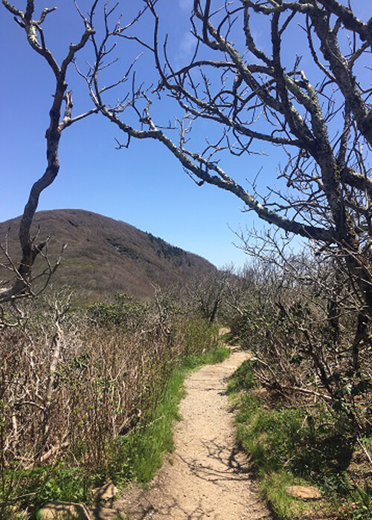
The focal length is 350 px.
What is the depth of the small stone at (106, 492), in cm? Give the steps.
Edge pixels: (94, 498), (116, 487)
Actual span ≈ 24.3 cm
Apparent span = √((116 - 94)² + (498 - 487)²) = 25 px
Depth = focal length × actual span / apparent span = 350 × 24.3 / 25 = 340.2 cm
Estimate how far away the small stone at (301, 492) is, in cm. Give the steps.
Edge pixels: (286, 491), (321, 494)
Actual span ≈ 34.0 cm
Apparent span = √((321 - 286)² + (494 - 491)²) = 35 px
Depth = focal length × actual span / apparent span = 350 × 34.0 / 35 = 340.0 cm
